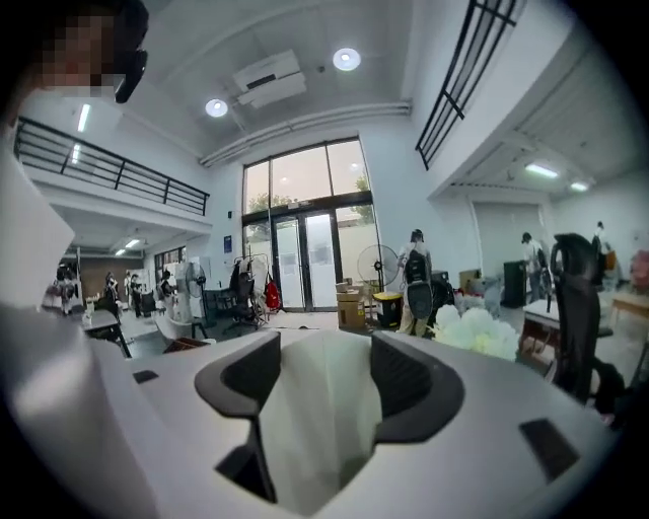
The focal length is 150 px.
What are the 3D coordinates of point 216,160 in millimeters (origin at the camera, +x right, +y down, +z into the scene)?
(-3340, -2975, 3719)

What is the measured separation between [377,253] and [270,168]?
147.82 inches

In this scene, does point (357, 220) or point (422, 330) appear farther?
point (357, 220)

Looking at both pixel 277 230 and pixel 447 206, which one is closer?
pixel 447 206

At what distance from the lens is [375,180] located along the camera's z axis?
311.6 centimetres

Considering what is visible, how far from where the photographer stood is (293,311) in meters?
3.62

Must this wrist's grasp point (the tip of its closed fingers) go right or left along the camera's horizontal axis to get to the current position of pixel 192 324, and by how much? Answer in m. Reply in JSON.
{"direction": "left", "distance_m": 1.391}

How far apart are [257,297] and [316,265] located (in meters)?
1.54

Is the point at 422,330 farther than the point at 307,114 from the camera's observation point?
No

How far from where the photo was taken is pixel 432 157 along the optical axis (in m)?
2.46

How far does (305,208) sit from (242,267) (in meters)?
2.06

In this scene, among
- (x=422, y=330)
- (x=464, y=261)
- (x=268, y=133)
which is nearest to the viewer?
(x=422, y=330)

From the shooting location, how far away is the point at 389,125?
3.05 meters

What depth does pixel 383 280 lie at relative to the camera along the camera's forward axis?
291.3 cm

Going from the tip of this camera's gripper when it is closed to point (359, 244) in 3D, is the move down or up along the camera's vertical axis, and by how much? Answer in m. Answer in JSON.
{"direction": "up", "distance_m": 0.302}

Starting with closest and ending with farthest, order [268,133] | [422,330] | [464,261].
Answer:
[422,330] < [464,261] < [268,133]

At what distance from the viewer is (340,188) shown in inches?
138.91

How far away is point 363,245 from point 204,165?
18.040 ft

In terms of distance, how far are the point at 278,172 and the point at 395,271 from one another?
12.861ft

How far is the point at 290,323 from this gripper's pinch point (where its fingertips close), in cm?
316.5

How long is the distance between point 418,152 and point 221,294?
6.01 metres

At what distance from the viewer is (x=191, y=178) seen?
335.8 centimetres

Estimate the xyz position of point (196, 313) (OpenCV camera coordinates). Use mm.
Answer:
(-3508, 1602, 3330)

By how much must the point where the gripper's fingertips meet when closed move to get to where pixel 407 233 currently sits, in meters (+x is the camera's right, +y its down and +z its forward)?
(1.741, -0.512, 2.806)

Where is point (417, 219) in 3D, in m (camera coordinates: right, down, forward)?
(1.976, -0.766, 2.872)

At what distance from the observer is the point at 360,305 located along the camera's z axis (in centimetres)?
248.6

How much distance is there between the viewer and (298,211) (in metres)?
3.67
